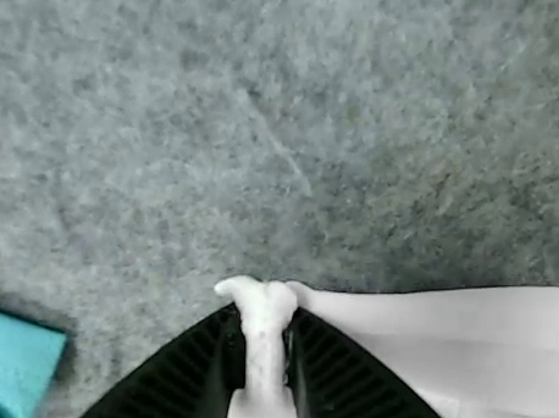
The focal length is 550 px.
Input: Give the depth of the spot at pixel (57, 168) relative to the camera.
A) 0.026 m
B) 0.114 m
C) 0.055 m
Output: B
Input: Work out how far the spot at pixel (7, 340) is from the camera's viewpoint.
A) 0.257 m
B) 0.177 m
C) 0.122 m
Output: C
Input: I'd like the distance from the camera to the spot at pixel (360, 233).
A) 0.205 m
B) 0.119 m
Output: B
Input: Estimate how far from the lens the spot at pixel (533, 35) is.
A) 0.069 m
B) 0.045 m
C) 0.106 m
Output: C
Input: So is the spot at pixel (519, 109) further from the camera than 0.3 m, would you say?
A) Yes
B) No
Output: B
